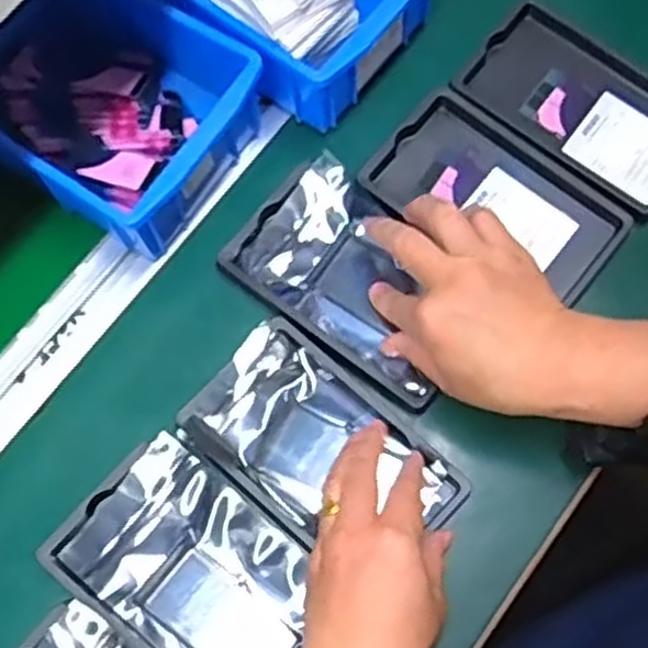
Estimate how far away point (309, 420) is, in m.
0.461
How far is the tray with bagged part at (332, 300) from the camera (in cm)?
49.2
